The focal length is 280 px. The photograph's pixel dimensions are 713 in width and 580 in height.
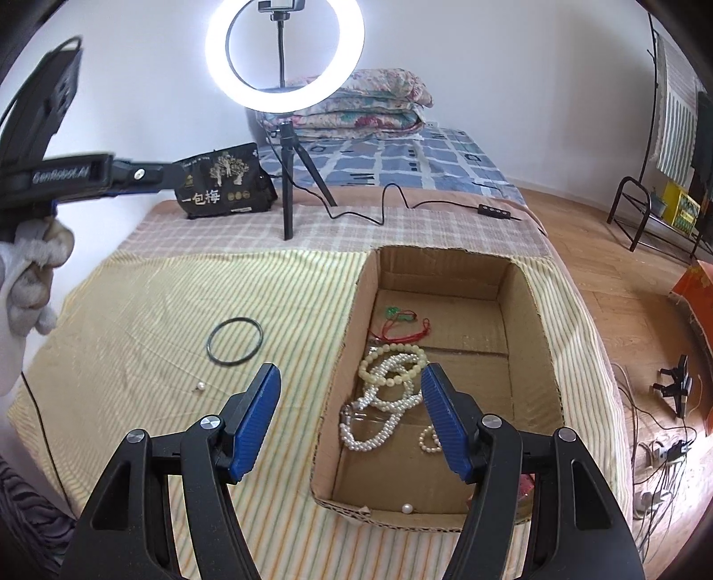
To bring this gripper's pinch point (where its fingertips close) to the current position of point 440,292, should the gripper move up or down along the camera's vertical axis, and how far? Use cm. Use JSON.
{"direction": "up", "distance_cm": 4.2}

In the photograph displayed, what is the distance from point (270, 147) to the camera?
3.467 feet

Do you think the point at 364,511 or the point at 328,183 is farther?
the point at 328,183

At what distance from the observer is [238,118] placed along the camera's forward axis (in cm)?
90.5

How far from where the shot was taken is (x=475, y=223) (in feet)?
1.46

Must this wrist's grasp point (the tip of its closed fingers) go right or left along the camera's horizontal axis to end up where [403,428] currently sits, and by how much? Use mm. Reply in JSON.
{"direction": "right", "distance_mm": 43}

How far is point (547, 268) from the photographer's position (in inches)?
13.26

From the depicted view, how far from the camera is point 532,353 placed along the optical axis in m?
0.21

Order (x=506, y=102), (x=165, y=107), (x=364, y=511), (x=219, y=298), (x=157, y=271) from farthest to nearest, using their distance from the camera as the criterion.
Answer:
(x=506, y=102)
(x=165, y=107)
(x=157, y=271)
(x=219, y=298)
(x=364, y=511)

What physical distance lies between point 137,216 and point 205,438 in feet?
2.55

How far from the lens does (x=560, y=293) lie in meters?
0.31

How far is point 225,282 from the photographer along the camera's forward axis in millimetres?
369

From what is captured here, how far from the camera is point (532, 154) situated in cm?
123.2

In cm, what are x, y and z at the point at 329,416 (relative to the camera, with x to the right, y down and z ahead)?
(-1.4, 8.2, 17.5)

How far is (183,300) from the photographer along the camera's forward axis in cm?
34.8

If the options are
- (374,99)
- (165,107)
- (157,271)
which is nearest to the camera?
(157,271)

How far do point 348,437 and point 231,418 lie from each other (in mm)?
140

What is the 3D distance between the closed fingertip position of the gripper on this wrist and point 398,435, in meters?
0.12

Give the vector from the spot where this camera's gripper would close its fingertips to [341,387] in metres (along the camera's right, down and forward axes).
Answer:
(-0.008, 0.032, 0.072)

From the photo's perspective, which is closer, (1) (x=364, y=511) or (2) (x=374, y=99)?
(1) (x=364, y=511)

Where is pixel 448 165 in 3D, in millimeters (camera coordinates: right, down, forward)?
(307, -413, 754)

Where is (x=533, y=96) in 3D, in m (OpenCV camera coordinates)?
(1.036, -1.136, 0.973)

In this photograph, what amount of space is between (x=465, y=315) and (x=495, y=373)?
7.7cm

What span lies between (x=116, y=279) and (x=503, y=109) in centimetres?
181.9

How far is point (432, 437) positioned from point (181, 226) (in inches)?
24.47

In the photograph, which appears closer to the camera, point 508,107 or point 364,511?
point 364,511

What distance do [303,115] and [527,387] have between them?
1.19 m
